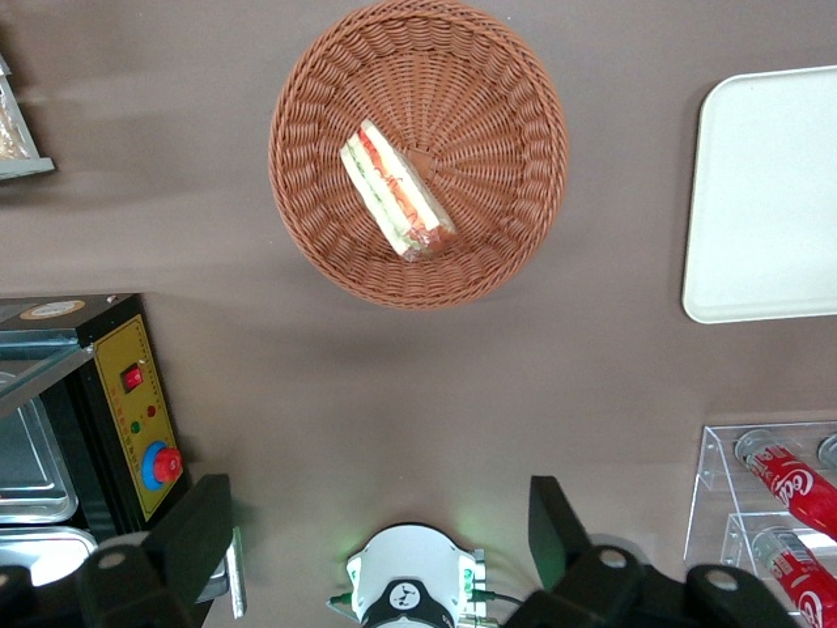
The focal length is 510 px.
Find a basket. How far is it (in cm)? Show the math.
Location: (523, 223)
Opposite edges: (268, 154), (568, 154)
Apparent size = 568 - 268 = 300 px
Physical size ~ 29.0 cm
Depth = focal length * physical size / apparent size = 510 * 29.0 / 300 = 49.3 cm
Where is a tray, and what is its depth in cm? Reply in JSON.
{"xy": [765, 196], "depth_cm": 54.7}
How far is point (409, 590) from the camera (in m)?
0.623
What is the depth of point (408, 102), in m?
0.510
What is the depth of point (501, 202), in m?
0.546
